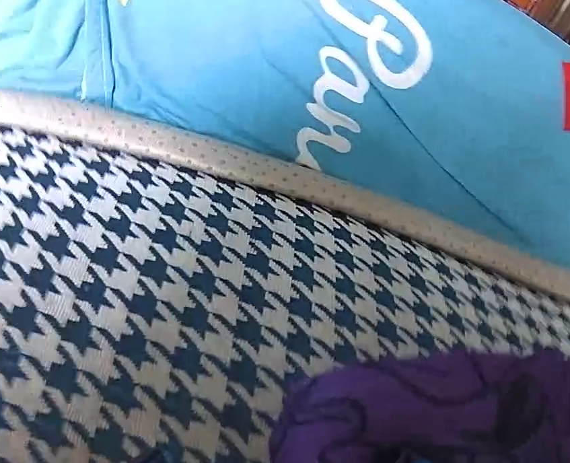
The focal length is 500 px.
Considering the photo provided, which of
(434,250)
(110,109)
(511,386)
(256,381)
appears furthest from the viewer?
(434,250)

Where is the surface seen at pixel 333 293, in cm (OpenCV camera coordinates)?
(2.7, 3.4, 27.6)

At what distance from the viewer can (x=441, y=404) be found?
0.548 feet

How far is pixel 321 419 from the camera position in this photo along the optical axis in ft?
0.528

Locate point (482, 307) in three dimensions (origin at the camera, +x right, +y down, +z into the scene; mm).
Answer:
(137, 48, 324)

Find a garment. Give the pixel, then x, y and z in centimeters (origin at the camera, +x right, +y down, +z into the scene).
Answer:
(484, 421), at (7.7, 7.0, 16.9)

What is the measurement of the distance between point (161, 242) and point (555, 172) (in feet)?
1.021

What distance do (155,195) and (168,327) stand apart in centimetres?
9.1

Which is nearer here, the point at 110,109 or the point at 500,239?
the point at 110,109

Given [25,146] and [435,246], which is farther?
[435,246]

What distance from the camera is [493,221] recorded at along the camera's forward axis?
1.252 feet

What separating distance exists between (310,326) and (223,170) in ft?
0.389

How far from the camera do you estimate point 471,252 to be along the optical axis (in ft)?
1.167

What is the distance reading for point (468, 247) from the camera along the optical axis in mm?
357

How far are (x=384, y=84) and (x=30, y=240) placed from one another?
242 mm

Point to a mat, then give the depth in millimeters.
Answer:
[13,280], 209 millimeters

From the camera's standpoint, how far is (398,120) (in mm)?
344

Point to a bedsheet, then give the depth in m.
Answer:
(256,44), 0.312 m

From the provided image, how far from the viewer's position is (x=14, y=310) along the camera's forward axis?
19.8 centimetres

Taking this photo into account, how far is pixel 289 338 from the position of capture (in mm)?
242
